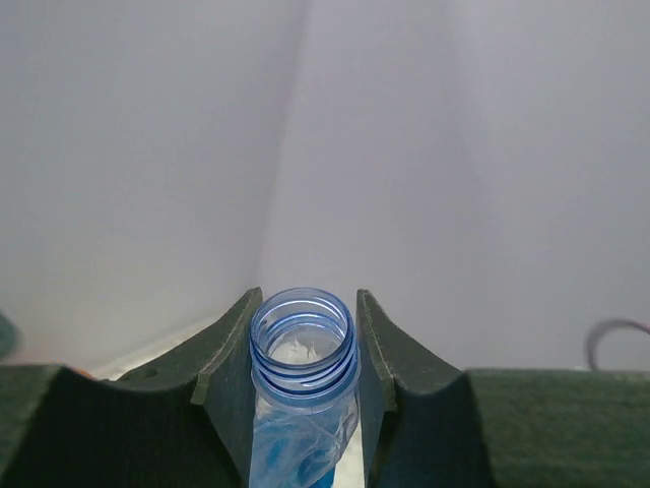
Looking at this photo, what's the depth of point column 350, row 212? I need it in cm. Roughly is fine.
It's about 74 cm away.
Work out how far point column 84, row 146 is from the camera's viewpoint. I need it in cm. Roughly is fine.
Approximately 56 cm.
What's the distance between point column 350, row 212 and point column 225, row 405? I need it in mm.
669 mm or so.
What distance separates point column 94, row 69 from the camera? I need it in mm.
It's about 524 mm away.
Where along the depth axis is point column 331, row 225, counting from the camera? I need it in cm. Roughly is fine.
78 cm from the camera.
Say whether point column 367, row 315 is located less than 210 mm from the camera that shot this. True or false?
true
